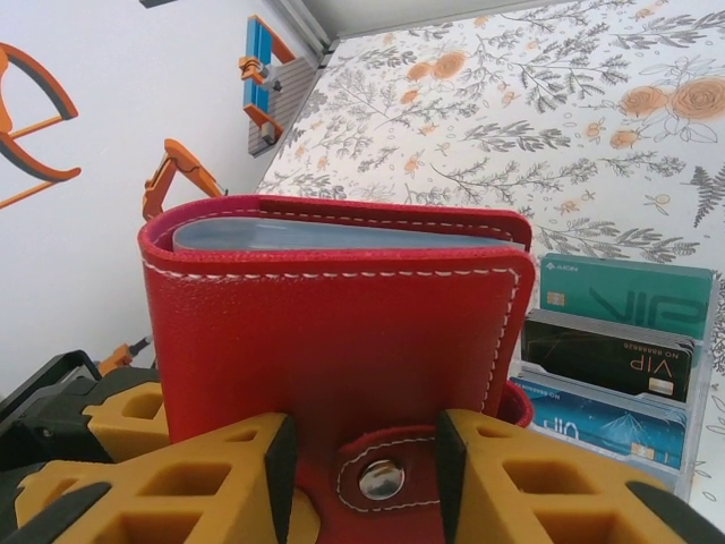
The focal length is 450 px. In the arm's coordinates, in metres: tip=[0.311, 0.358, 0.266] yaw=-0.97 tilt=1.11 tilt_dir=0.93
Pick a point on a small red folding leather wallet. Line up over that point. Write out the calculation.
Small red folding leather wallet: pixel (358, 342)
Going straight down, the gripper lands at: (366, 433)
Gap right in the picture ≈ 0.012 m
Gap up in the picture ≈ 0.012 m
Picture right, in the arm's axes = (cos(yaw), sin(yaw)) = (cos(-0.97), sin(-0.97)) = (0.565, -0.825)
Picture up, in the arm's axes = (-sin(yaw), cos(yaw)) = (0.825, 0.565)
Move = gap right × picture right + gap up × picture up = 0.012 × (0.565, -0.825) + 0.012 × (0.825, 0.565) = (0.017, -0.003) m
New position = tip + move = (0.311, 0.358) + (0.017, -0.003) = (0.328, 0.355) m
Distance to move = √(0.017² + (-0.003)²) = 0.017 m
Lined up to begin with (within 0.02 m)? 0.017 < 0.02, so yes
